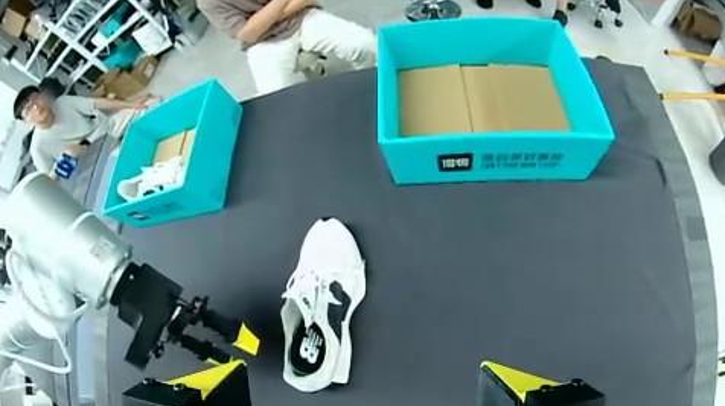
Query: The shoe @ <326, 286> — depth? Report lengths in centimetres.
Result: about 48.7 cm
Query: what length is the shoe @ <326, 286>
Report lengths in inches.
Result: about 11.1 in
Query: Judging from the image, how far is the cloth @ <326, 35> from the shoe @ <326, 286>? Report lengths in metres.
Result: about 1.178 m
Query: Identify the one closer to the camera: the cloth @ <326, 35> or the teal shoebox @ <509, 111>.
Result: the teal shoebox
